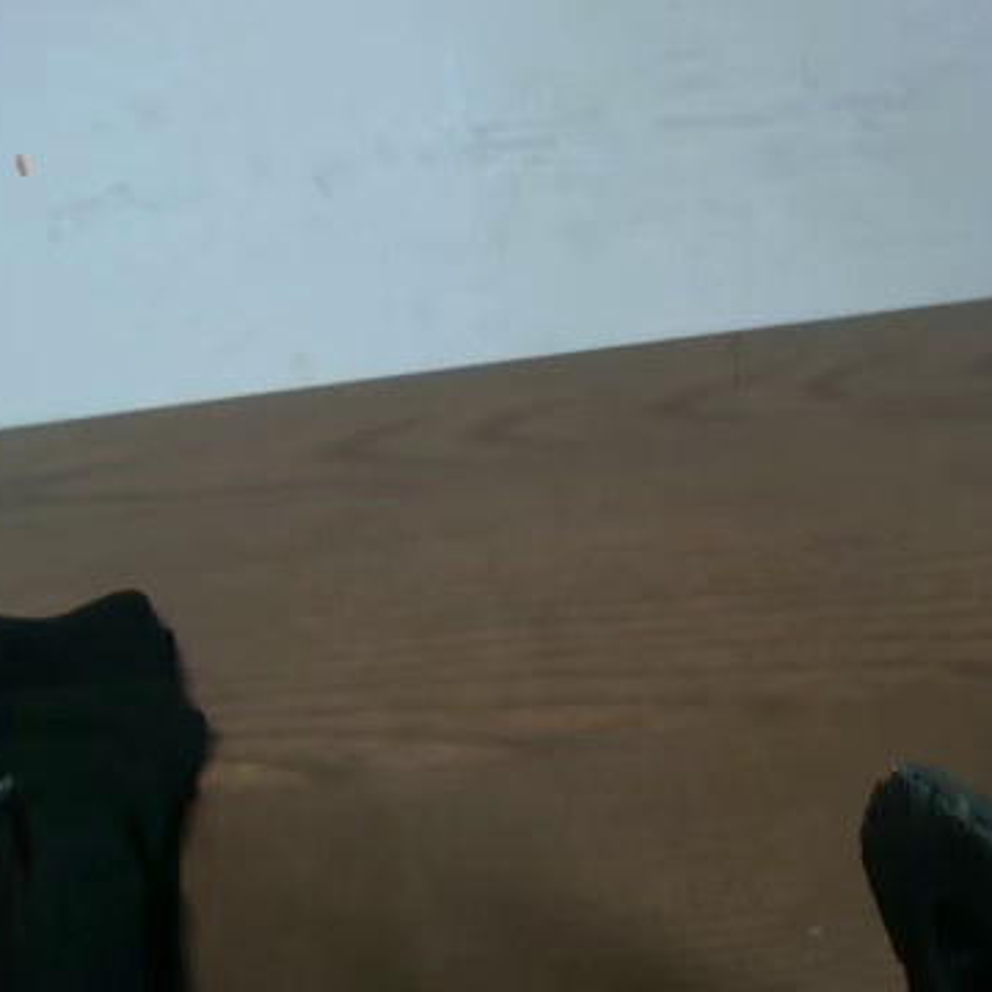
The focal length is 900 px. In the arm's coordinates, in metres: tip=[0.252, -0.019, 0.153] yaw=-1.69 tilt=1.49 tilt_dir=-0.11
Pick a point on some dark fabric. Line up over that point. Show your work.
Dark fabric: pixel (42, 701)
Where the gripper would land: below the image
Error right in the image ≈ -0.156 m
Error up in the image ≈ 0.167 m
Image right, in the arm's axes = (cos(yaw), sin(yaw)) = (cos(-1.69), sin(-1.69)) = (-0.119, -0.993)
Image up, in the arm's axes = (-sin(yaw), cos(yaw)) = (0.993, -0.119)
Move = error right · image right + error up · image up = -0.156 · (-0.119, -0.993) + 0.167 · (0.993, -0.119) = (0.184, 0.135) m
Goal = tip + move = (0.252, -0.019) + (0.184, 0.135) = (0.436, 0.116) m
Distance to move = √(0.184² + 0.135²) = 0.228 m
Already lined up (within 0.02 m)? 0.228 ≥ 0.02, so no
